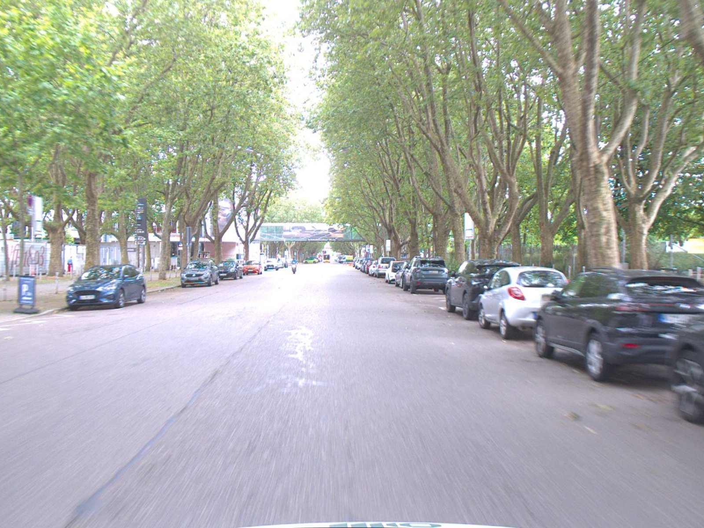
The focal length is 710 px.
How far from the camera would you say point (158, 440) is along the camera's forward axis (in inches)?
242

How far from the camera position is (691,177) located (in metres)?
39.5

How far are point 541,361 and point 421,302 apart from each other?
15.1m

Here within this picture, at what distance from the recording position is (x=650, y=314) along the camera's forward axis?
30.2 ft

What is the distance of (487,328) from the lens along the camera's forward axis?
57.9ft

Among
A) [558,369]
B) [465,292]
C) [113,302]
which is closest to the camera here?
[558,369]

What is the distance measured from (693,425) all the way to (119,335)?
11.3 meters

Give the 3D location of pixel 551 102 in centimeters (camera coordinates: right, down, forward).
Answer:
(674, -521, 2401)

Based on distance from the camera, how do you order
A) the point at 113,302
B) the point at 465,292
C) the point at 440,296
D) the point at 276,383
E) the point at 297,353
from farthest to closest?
1. the point at 440,296
2. the point at 113,302
3. the point at 465,292
4. the point at 297,353
5. the point at 276,383

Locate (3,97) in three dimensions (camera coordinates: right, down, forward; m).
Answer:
(-10.84, -4.94, 22.02)

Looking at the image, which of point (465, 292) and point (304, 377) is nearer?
point (304, 377)

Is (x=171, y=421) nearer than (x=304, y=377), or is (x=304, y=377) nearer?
(x=171, y=421)

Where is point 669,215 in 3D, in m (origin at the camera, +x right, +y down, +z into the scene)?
(23.14, -3.39, 51.92)

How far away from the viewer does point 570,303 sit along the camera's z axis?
11.2m

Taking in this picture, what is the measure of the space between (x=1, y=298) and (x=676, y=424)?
27066 mm

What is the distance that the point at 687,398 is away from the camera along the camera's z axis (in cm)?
751

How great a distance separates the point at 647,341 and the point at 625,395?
0.71m

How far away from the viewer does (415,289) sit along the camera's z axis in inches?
1316

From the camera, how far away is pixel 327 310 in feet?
71.9

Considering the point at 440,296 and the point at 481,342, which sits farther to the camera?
the point at 440,296

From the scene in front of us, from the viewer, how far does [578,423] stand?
23.4ft

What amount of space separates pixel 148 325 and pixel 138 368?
276 inches

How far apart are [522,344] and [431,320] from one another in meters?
5.40
